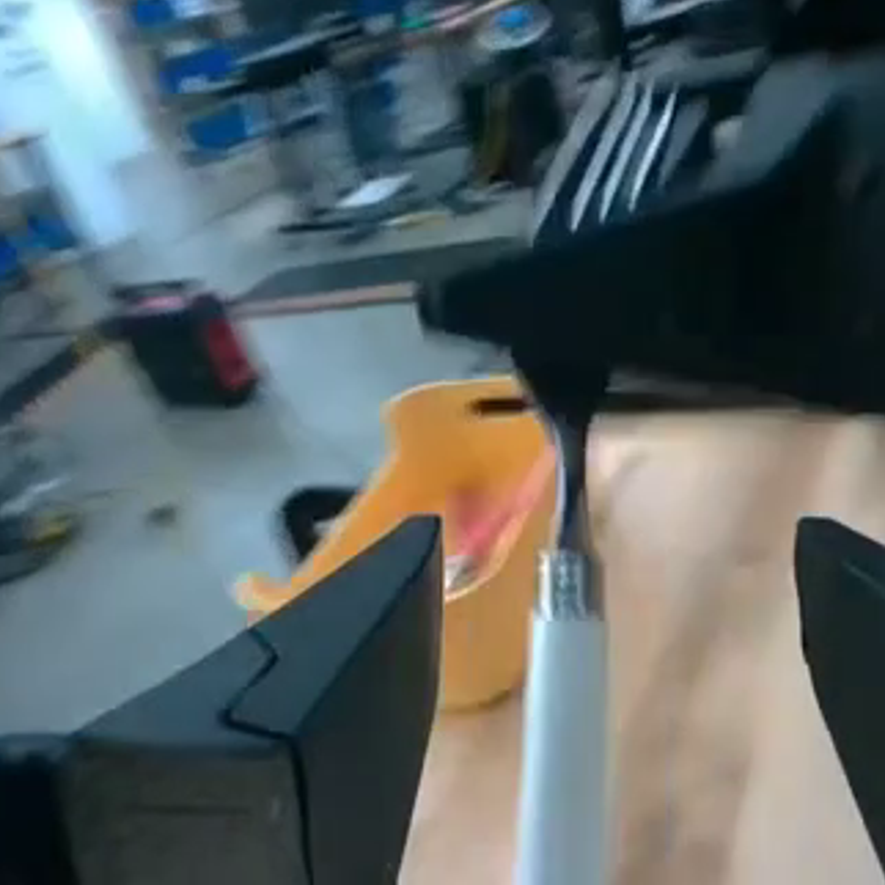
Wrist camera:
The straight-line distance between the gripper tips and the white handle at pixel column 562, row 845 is 5.1 cm.
